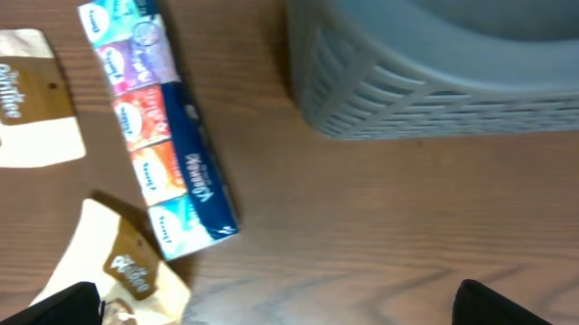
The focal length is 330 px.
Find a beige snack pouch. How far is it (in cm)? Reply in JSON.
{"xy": [2, 118], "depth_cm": 32.6}
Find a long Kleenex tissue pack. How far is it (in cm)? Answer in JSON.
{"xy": [179, 179], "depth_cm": 30.4}
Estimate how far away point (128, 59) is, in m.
0.314
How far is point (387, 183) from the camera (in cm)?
37.6
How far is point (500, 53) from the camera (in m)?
0.097
